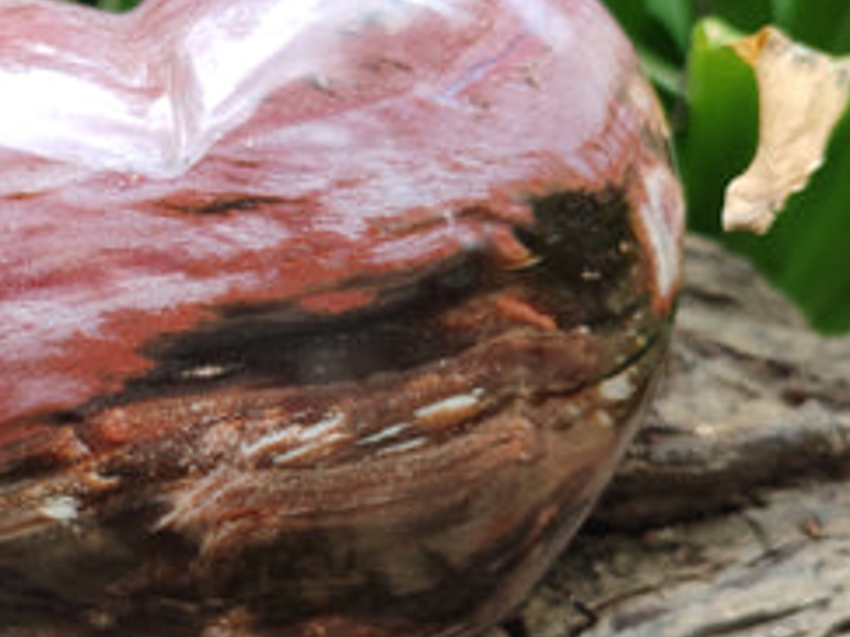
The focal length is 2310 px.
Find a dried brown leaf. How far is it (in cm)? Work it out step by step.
Position in the image: (788, 120)
Edges: (746, 232), (816, 50)
Apparent size = sqrt((816 - 746)^2 + (232 - 50)^2) = 195 px
Real size ≈ 2.9 cm
Depth = focal length * real size / apparent size = 2310 * 2.9 / 195 = 34.4 cm
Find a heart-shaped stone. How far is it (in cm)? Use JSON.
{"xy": [208, 320], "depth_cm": 29.3}
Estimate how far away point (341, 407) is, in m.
0.29
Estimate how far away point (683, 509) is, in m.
0.36
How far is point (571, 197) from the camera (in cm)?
30.1
